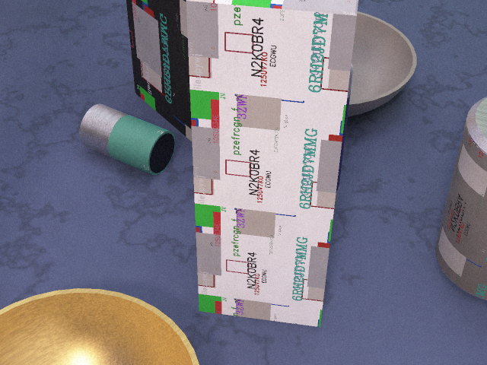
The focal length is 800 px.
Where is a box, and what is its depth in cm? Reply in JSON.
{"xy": [267, 150], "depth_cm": 38.6}
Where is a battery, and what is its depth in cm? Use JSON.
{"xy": [127, 138], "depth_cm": 55.3}
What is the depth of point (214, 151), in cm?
39.2
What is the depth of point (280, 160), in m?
0.39
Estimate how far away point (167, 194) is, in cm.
55.3
